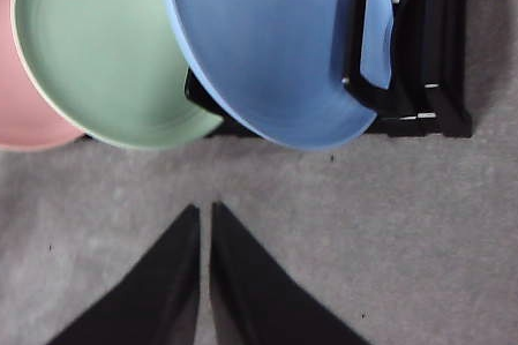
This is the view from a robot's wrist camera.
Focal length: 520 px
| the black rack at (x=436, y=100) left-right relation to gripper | Right |
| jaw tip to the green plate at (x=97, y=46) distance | 30.9 centimetres |
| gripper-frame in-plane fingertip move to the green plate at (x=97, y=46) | 8.4 centimetres left, 4.0 centimetres down |
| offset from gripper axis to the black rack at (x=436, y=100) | 13.0 centimetres right, 3.6 centimetres down |
